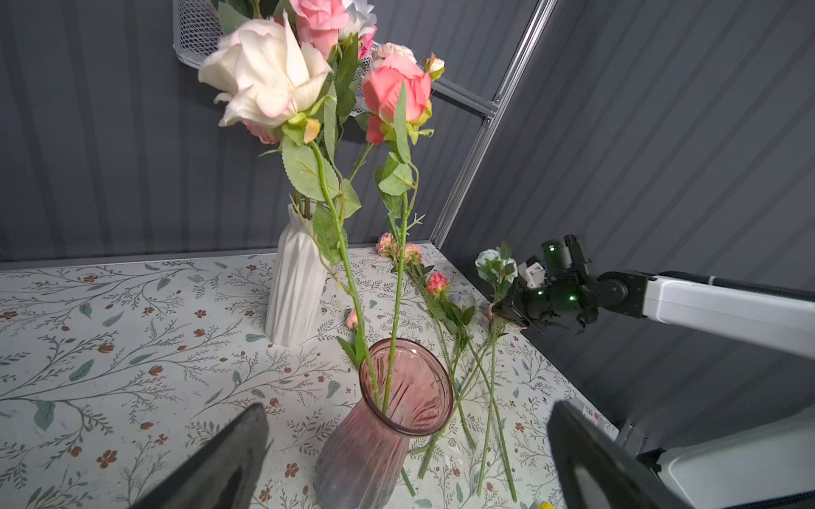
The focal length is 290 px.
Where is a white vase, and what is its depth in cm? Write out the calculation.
Position in the image: (298, 283)
Edge pixels: (275, 273), (324, 282)
Size in pixels = sqrt((324 - 275)^2 + (282 - 273)^2) = 50 px
Real size: about 7.5 cm
Depth = focal length * real size / size in pixels = 290 * 7.5 / 50 = 43.5 cm
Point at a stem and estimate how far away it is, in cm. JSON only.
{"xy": [321, 166], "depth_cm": 22.1}
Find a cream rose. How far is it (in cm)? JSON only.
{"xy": [270, 75], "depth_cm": 17.8}
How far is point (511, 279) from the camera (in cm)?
72.5
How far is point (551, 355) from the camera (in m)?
0.819
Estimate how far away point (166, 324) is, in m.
0.458
